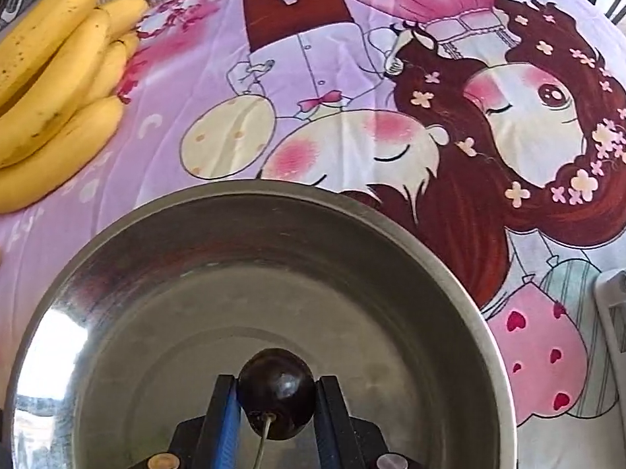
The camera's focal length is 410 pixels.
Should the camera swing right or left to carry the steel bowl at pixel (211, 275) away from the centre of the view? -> Right
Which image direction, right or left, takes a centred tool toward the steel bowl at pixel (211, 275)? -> Left
